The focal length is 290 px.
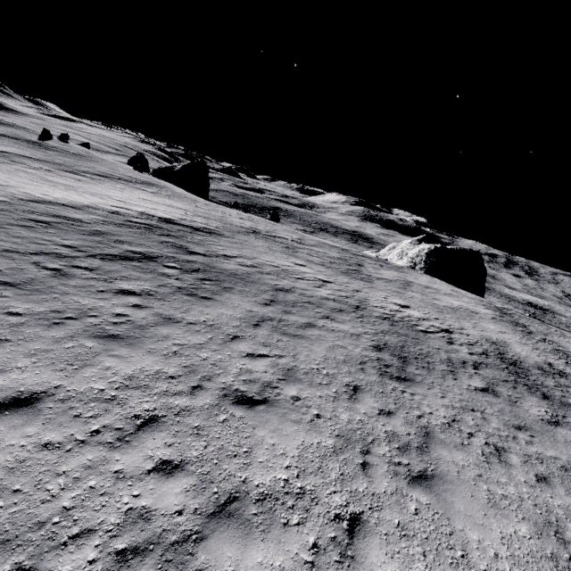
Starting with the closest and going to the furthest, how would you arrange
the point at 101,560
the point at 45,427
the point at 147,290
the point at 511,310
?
the point at 101,560, the point at 45,427, the point at 147,290, the point at 511,310

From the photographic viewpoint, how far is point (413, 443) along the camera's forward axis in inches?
284

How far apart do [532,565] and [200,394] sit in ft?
23.1

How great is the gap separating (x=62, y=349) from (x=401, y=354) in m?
11.6

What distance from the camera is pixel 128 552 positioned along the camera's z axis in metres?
3.68

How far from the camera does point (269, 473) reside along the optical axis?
17.4 ft

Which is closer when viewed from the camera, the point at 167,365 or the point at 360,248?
the point at 167,365

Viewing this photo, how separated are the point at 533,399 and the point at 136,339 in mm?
15284

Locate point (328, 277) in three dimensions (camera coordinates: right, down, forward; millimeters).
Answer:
(3117, -546, 20562)

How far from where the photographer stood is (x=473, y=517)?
18.7 ft

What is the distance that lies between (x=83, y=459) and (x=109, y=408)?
3.62ft

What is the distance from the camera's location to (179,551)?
384 centimetres

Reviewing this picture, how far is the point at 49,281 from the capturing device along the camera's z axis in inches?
360

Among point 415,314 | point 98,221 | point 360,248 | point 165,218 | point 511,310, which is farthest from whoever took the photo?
point 360,248

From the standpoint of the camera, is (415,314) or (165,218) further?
(165,218)

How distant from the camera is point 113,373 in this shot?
6.43 m

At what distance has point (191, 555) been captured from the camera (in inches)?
151

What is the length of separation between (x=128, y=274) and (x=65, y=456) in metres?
7.97

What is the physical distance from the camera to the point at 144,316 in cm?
895

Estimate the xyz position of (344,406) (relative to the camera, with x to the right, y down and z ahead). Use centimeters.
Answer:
(162, 330, 780)

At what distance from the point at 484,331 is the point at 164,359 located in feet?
67.5

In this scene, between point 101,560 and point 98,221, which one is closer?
point 101,560

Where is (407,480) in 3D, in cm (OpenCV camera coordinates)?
(259, 415, 607)
